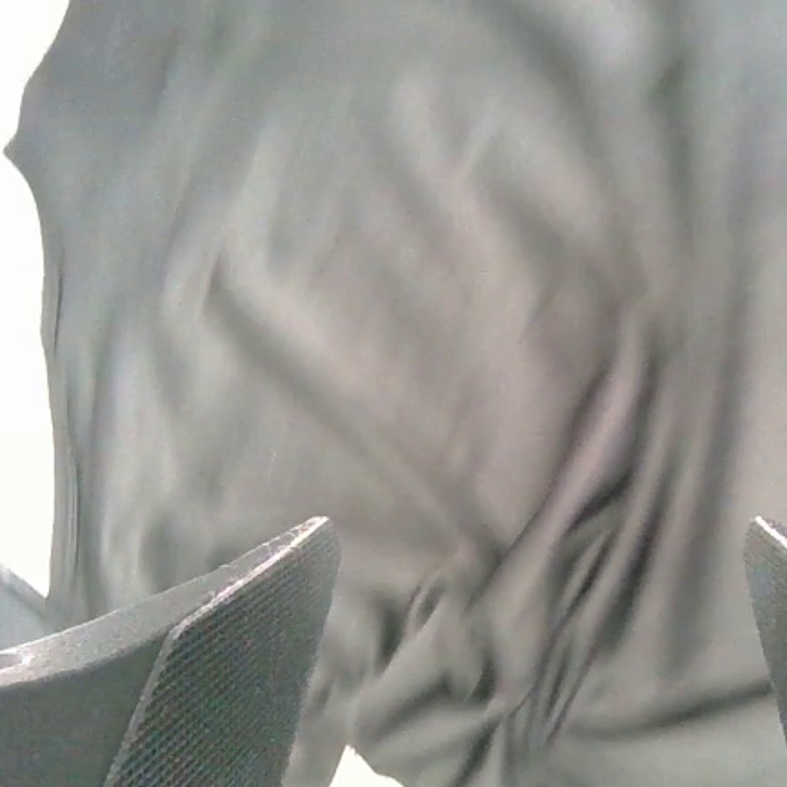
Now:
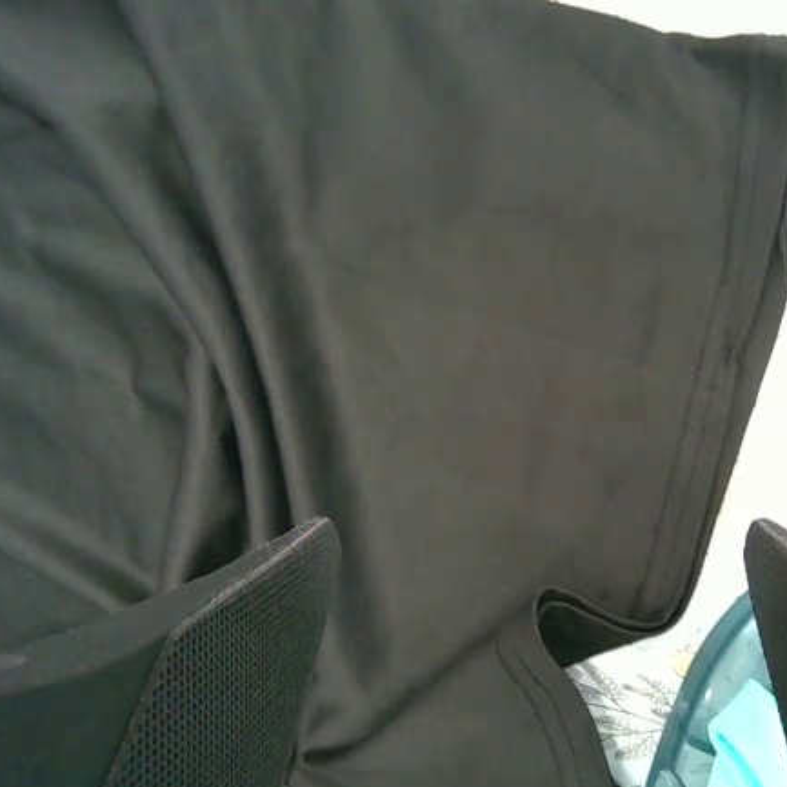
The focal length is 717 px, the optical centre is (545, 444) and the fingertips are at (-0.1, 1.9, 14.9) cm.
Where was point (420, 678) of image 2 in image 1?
[721, 688]
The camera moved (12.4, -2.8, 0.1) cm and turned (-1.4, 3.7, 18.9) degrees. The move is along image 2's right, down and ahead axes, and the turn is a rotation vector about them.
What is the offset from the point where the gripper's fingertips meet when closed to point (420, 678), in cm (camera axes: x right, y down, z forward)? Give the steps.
Same point in image 1: (721, 688)
Lens distortion: small
Corrected for the turn = (721, 688) rotated by (1.4, -3.7, -18.9) degrees = (737, 604)
Parallax in x = 737 - 420 = 317 px
Pixels from centre = 737 - 545 = 192 px
Depth = (focal length × move right - pixels from centre × move ahead) / parallax = (717 × 12.4 - 192 × 0.1) / 317 = (8890.8 - 19.2) / 317 = 8871.6 / 317 = 28.0 cm
Right of the camera = (x - centre x) × depth / focal length = (420 - 545) × 28.0 / 717 = -4.9 cm
Down from the camera = (y - centre y) × depth / focal length = (678 - 444) × 28.0 / 717 = 9.1 cm
Offset = (right, down, depth) - fingertips = (-4.9, 9.1, 28.0) - (-0.1, 1.9, 14.9) = (-4.8, 7.2, 13.1) cm
If I closed now, would that point be between the fingertips? no
